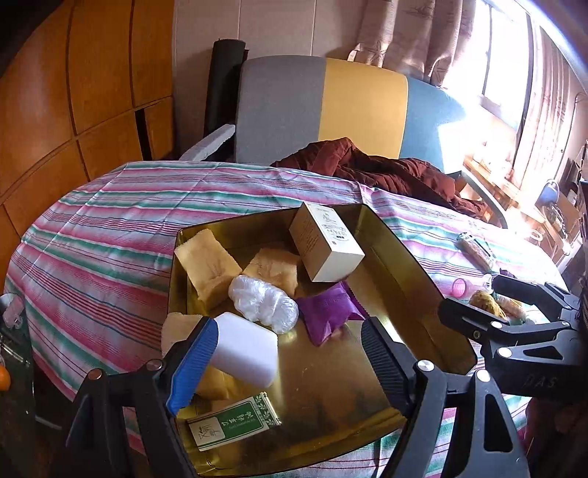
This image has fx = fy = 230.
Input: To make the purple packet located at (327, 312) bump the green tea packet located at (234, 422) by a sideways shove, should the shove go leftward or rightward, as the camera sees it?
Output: Leftward
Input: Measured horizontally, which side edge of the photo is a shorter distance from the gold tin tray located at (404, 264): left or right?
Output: Right
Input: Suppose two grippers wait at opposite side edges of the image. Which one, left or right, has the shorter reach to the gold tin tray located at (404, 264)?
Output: Right
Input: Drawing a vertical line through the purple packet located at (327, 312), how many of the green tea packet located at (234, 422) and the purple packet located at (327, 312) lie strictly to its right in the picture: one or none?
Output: None
